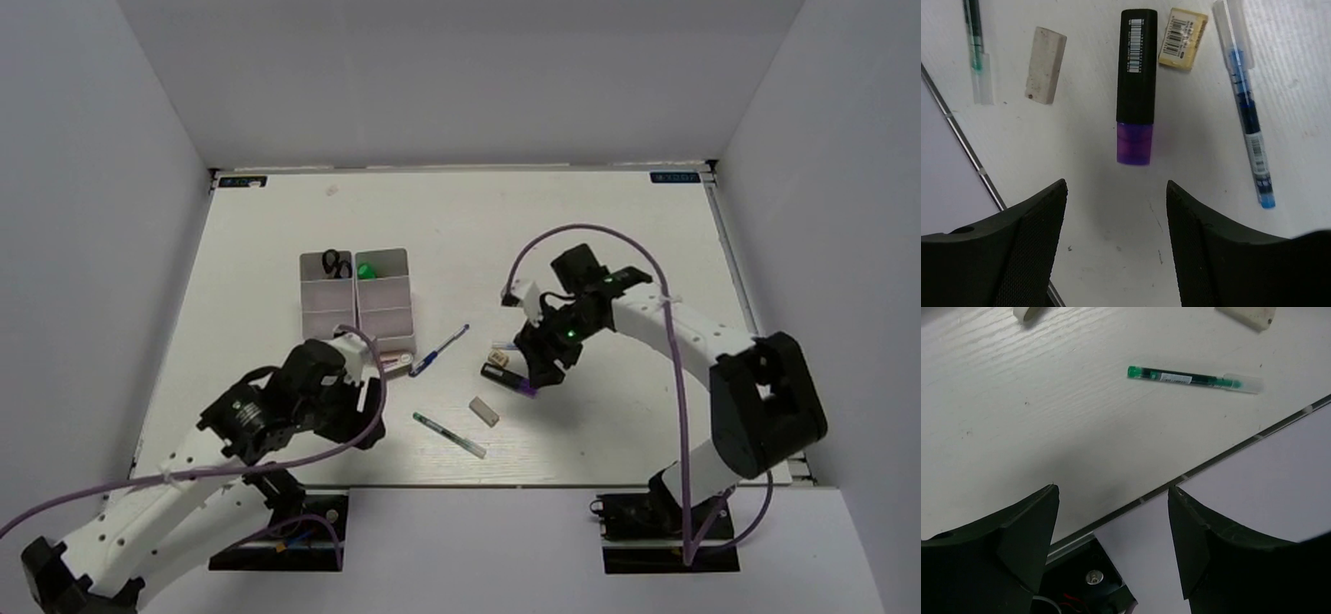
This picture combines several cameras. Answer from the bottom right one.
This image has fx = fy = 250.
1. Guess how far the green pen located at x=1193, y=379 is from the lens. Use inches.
9.1
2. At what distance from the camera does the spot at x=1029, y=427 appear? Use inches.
8.6
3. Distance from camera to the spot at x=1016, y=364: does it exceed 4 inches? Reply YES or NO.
YES
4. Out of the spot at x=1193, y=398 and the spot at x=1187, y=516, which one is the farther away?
spot at x=1193, y=398
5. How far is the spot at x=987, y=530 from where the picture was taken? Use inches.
3.2
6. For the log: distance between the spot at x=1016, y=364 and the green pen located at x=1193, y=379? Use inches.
6.1
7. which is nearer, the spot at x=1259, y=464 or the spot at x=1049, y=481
spot at x=1049, y=481
